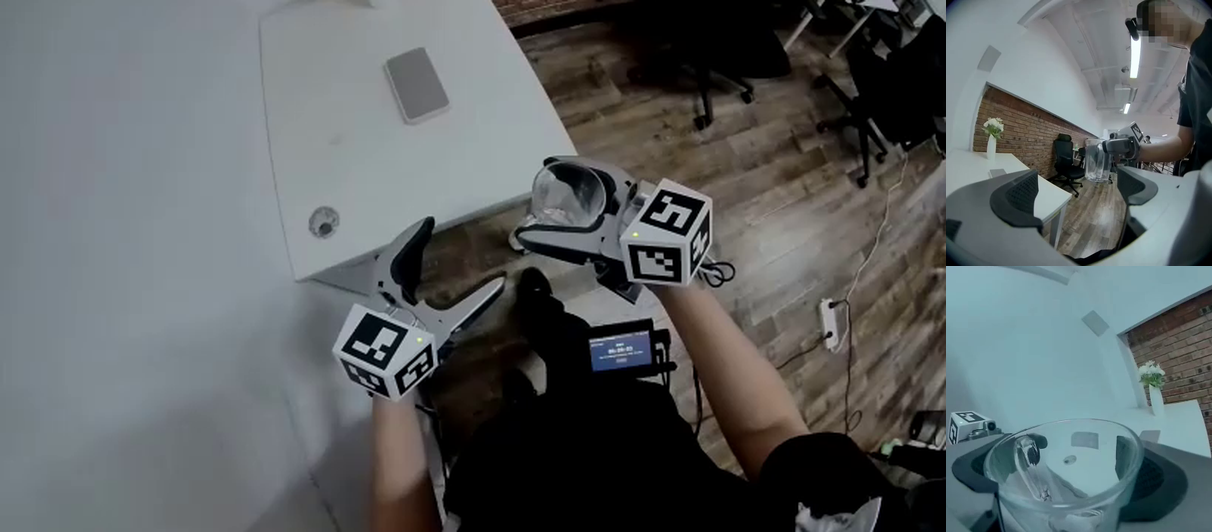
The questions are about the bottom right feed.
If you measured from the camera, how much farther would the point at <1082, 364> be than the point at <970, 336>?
~17.4 inches
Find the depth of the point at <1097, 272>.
~26.8 inches
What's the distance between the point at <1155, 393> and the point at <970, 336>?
~39.4 inches
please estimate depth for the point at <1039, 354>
~22.5 inches
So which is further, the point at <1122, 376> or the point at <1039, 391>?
the point at <1122, 376>
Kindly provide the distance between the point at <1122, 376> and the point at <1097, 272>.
~40.5 inches
